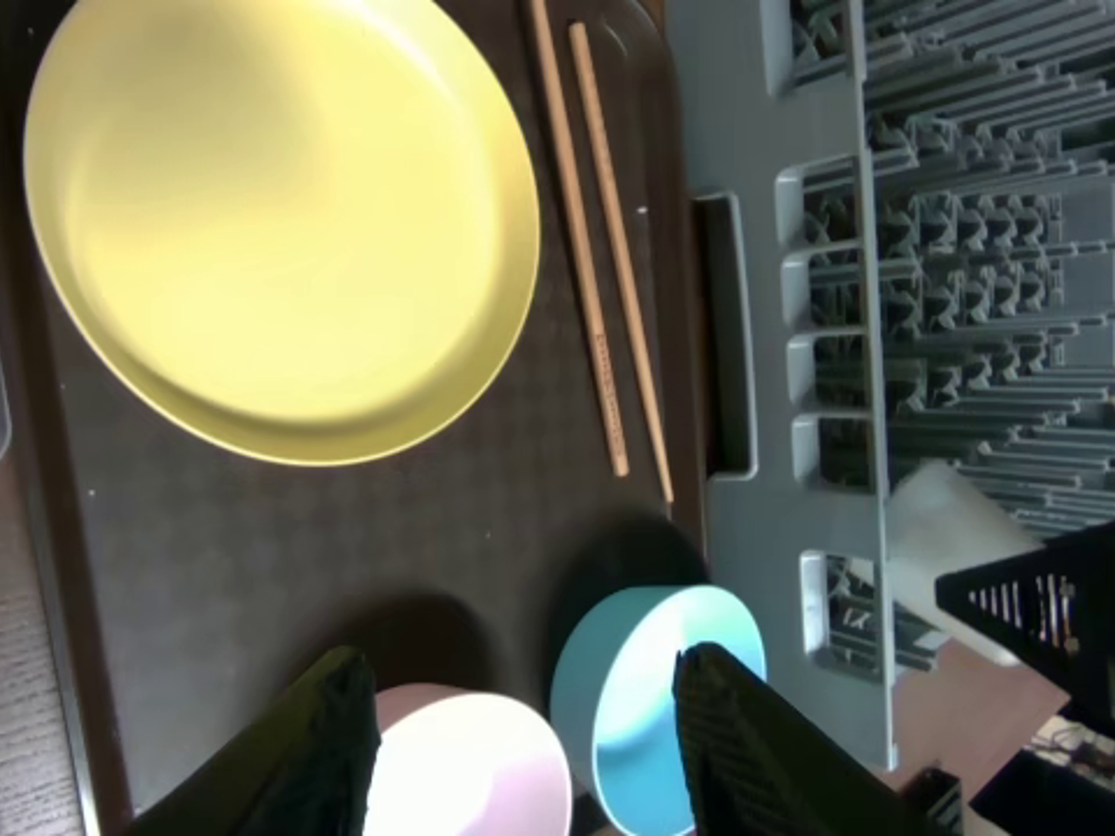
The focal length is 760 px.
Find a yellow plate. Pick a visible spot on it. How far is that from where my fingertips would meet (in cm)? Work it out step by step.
Where the fingertips would meet: pixel (508, 685), depth ≈ 9.5 cm
Yellow plate: pixel (282, 186), depth ≈ 27.6 cm
Forward = object depth − fingertip depth = 27.6 − 9.5 = 18.1 cm
Right of the fingertips ≈ -8.5 cm
Down from the fingertips ≈ -11.9 cm
Distance = √(forward² + right² + down²) = √(18.1² + (-8.5)² + (-11.9)²) = 23.3 cm
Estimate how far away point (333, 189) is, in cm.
28.7
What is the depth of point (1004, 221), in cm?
59.5
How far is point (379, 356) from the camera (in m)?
0.30
